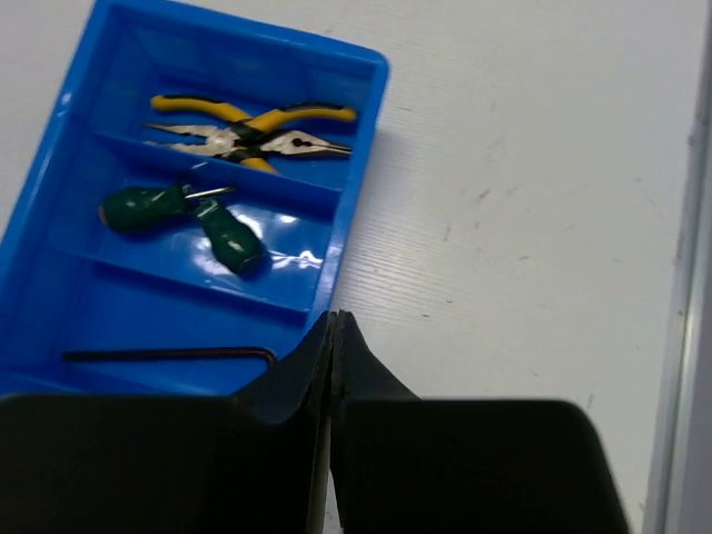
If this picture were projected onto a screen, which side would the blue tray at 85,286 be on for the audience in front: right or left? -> left
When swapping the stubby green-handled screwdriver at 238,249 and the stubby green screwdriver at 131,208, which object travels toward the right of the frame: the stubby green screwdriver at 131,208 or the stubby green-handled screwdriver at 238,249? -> the stubby green screwdriver
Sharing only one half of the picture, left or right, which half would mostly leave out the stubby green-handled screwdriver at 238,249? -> right
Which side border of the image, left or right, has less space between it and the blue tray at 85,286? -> left
